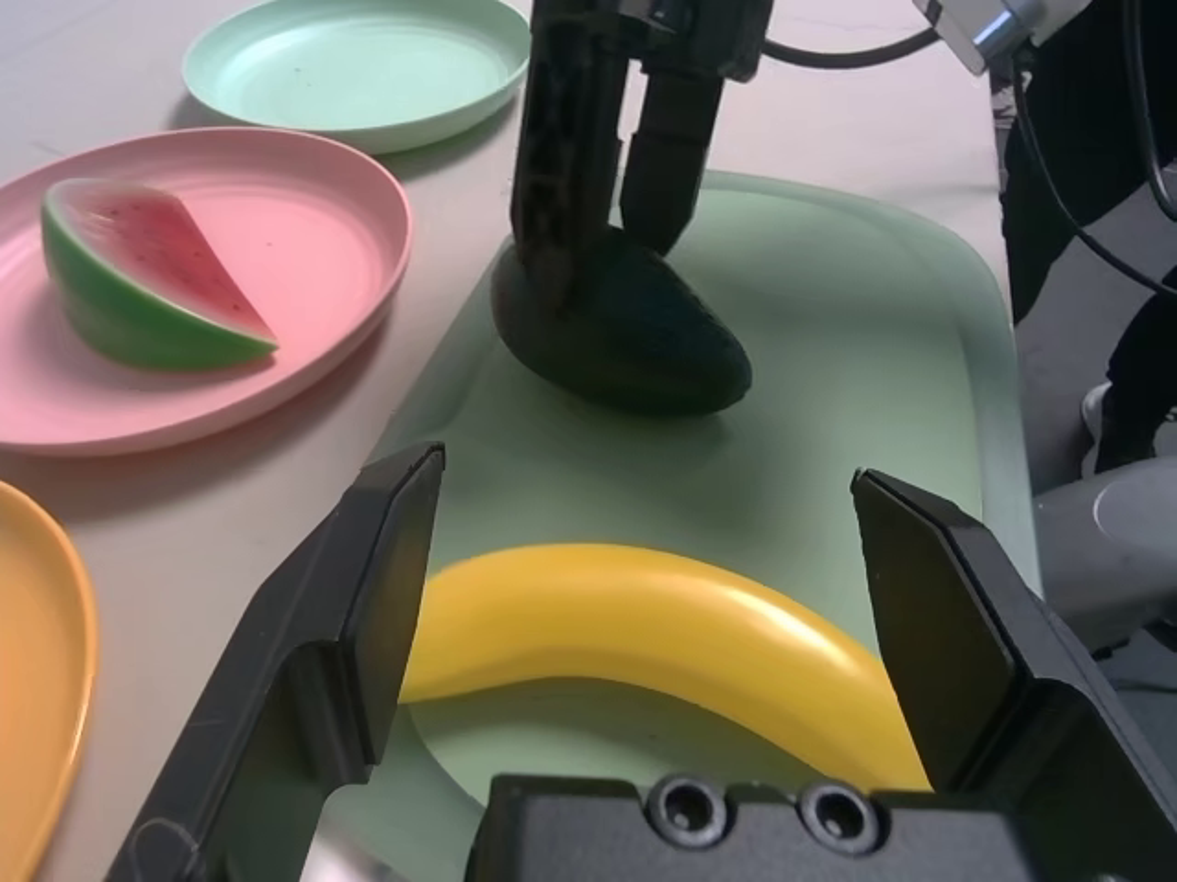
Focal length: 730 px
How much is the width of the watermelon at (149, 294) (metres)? 0.061 metres
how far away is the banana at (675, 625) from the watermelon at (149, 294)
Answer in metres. 0.216 metres
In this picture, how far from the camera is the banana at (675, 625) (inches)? 7.1 inches
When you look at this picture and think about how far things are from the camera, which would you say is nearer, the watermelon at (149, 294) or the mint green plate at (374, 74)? the watermelon
